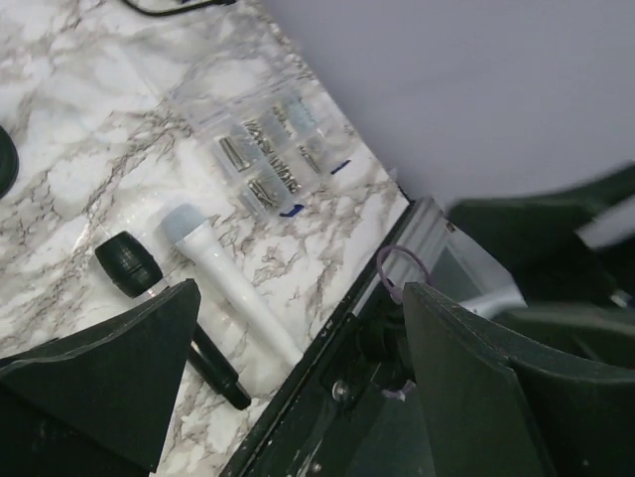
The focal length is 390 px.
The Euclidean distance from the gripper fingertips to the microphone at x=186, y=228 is 30.0 cm.
